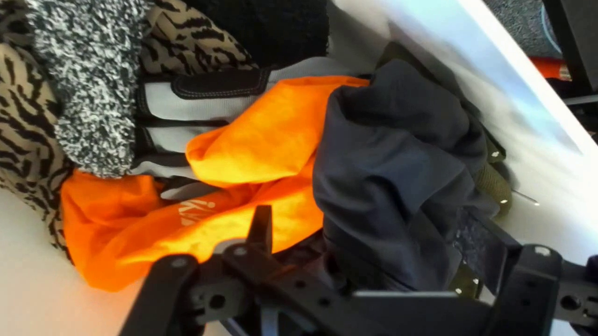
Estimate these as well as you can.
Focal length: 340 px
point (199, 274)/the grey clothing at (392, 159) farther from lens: the grey clothing at (392, 159)
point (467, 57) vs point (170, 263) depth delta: 5.2 centimeters
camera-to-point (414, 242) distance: 16.4 centimeters
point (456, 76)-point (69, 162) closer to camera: point (456, 76)
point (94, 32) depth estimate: 19.7 centimeters
